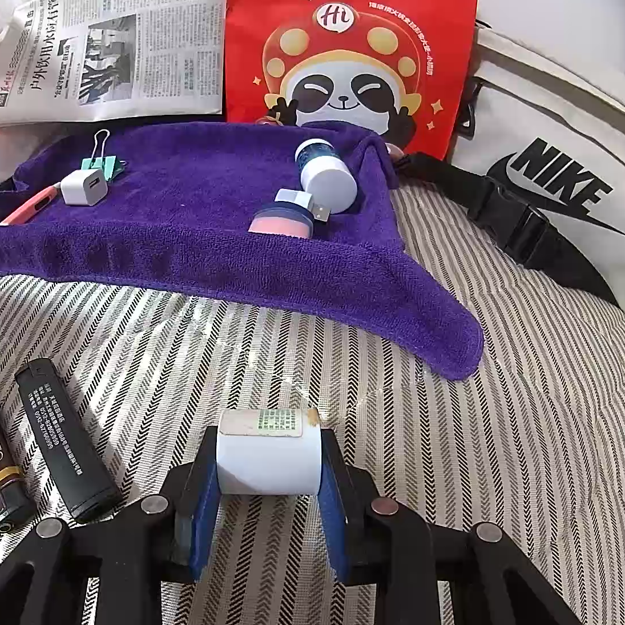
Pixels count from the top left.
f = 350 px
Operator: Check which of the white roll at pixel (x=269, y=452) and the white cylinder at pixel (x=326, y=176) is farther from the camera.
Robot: The white cylinder
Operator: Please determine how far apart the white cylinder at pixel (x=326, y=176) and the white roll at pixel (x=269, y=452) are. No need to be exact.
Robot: Approx. 0.19m
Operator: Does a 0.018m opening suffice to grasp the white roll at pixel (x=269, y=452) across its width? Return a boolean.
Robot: False
